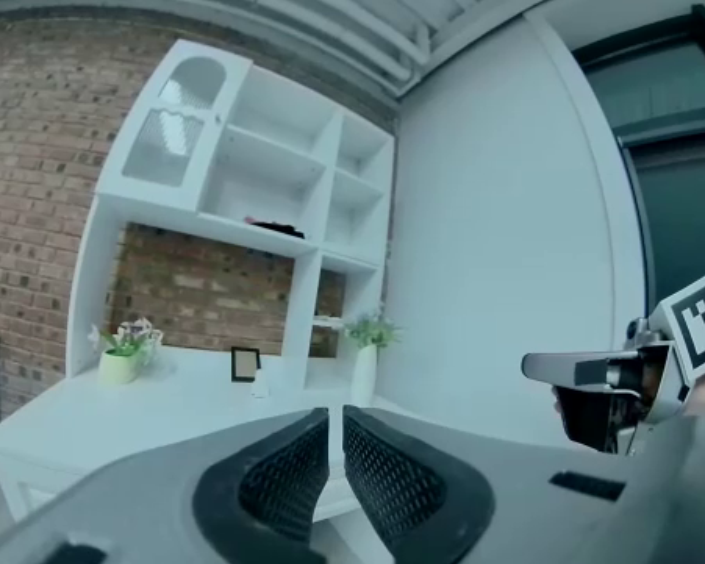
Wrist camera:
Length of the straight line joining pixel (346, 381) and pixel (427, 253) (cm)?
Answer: About 72.8 cm
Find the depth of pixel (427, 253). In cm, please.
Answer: About 117.5 cm
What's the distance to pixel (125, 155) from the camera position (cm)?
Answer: About 43.5 cm
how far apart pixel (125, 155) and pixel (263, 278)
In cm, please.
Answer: About 67.4 cm
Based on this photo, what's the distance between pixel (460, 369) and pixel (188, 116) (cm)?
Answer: About 132.4 cm
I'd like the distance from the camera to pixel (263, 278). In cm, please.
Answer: About 96.9 cm
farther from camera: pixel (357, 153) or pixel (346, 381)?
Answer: Pixel (357, 153)
